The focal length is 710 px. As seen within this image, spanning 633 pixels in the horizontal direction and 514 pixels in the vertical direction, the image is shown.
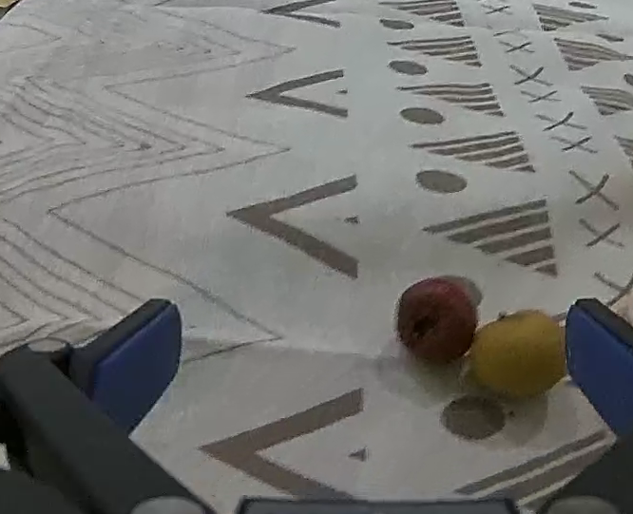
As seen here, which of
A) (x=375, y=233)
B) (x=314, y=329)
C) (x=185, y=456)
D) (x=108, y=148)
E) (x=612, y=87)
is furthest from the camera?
(x=612, y=87)

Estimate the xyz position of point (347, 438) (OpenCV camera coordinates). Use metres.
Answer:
(0.008, 0.049, 0.187)

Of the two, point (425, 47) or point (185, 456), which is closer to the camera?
point (185, 456)

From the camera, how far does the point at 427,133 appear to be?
278 millimetres

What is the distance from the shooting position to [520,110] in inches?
11.92

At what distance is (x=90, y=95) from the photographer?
285 mm

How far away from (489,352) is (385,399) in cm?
3.2

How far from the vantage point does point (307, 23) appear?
34.6cm

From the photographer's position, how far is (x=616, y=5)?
402mm

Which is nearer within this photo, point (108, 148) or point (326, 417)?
point (326, 417)

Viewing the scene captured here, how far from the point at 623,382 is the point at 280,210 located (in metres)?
0.149

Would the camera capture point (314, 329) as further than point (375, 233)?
No

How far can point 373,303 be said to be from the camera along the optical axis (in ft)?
0.721

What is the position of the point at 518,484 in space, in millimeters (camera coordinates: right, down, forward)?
(53, 63, 179)

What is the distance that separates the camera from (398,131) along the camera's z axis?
27.8 cm

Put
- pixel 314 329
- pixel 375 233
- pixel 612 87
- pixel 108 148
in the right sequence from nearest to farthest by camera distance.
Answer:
1. pixel 314 329
2. pixel 375 233
3. pixel 108 148
4. pixel 612 87

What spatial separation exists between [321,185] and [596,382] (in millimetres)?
146

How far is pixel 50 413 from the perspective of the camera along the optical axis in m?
0.082

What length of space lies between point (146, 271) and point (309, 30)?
178 mm

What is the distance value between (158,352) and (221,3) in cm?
27.6

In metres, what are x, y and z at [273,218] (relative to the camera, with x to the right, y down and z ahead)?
(-0.014, -0.013, 0.236)

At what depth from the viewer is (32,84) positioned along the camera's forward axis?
0.288 m

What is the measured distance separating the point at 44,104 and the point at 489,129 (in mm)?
188
